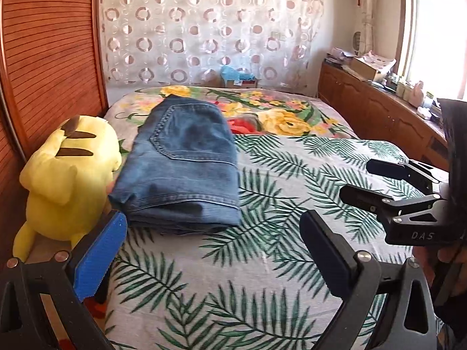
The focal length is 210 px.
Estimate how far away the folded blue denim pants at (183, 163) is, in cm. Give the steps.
Physical size ≈ 15.8 cm
Opposite edges: (123, 166), (237, 162)
Size in pixels = √((237 - 123)² + (166 - 162)²) = 114 px
Distance = focal length × physical size / size in pixels = 210 × 15.8 / 114 = 29.1 cm
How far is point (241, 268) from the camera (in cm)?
20.2
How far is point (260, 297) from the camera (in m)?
0.17
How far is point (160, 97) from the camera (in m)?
1.17
